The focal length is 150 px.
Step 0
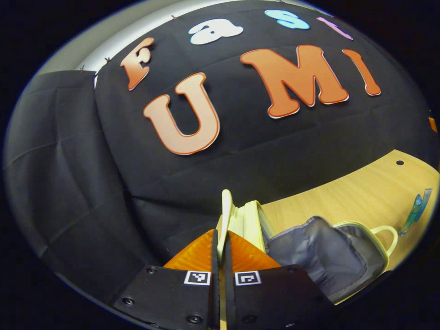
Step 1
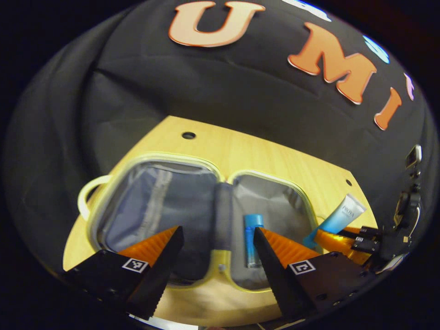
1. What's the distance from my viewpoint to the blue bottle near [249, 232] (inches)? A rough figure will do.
Roughly 11 inches
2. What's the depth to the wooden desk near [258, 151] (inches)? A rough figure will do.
Roughly 23 inches
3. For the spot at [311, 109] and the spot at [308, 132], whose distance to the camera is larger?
The spot at [308, 132]
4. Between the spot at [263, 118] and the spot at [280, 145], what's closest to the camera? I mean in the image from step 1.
The spot at [263, 118]
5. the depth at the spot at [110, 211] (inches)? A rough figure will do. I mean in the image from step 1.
Roughly 8 inches
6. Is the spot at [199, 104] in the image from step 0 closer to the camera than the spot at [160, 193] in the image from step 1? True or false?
False
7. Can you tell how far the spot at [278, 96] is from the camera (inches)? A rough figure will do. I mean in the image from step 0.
Roughly 19 inches
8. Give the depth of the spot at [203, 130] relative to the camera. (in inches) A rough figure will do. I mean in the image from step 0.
Roughly 23 inches
